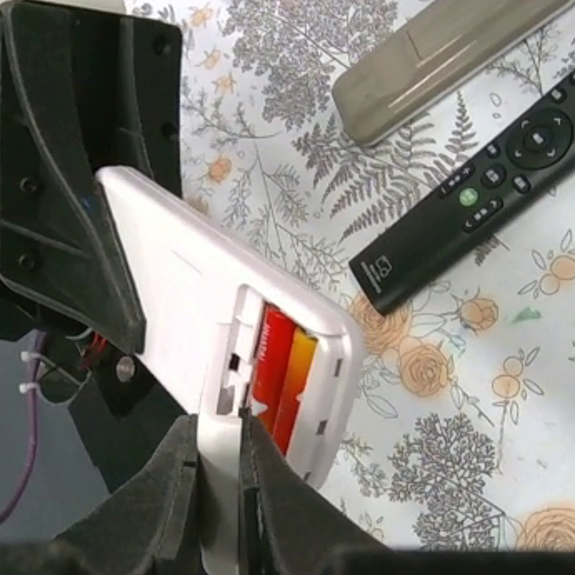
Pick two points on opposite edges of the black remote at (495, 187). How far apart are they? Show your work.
Physical size: about 3.6 cm
Edge pixels: (473, 158), (516, 214)
Size in the image = sqrt((516 - 473)^2 + (214 - 158)^2) = 71 px
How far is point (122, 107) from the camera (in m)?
0.249
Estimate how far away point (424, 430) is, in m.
0.335
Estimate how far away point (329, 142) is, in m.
0.405
